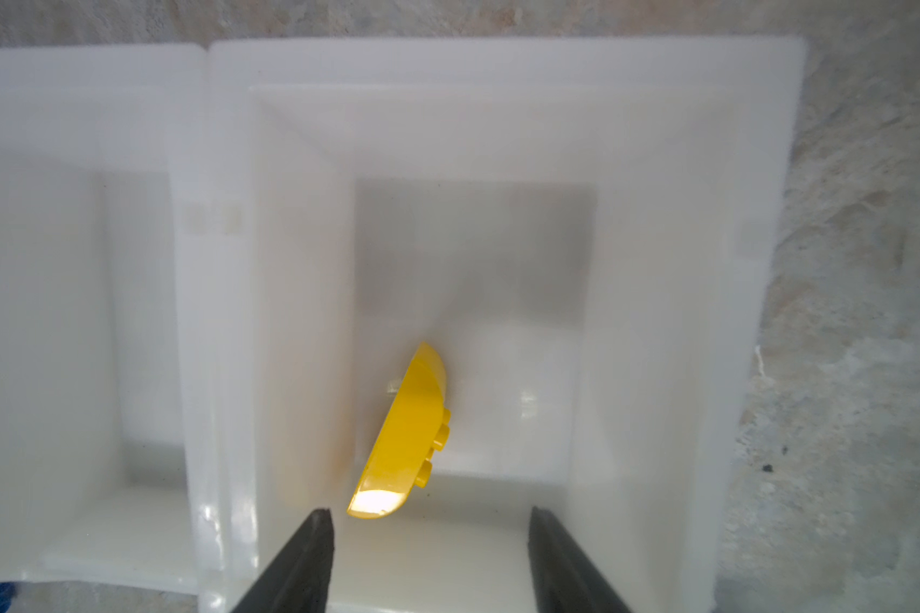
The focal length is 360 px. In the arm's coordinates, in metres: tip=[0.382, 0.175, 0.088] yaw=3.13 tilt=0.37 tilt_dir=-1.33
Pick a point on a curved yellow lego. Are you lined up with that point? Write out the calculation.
Curved yellow lego: at (416, 429)
Where the gripper would land: (456, 426)
Offset right in the image ≈ -0.013 m
Offset up in the image ≈ 0.011 m
Image right, in the arm's axes = (cos(yaw), sin(yaw)) = (cos(3.13), sin(3.13)) = (-1.000, 0.012)
Image up, in the arm's axes = (-sin(yaw), cos(yaw)) = (-0.012, -1.000)
Move = offset right × image right + offset up × image up = -0.013 × (-1.000, 0.012) + 0.011 × (-0.012, -1.000) = (0.013, -0.011) m
New position = tip + move = (0.382, 0.175) + (0.013, -0.011) = (0.395, 0.164) m
Length of the move = √(0.013² + (-0.011)²) = 0.017 m
Lined up (within 0.02 m)? 0.017 < 0.02, so yes
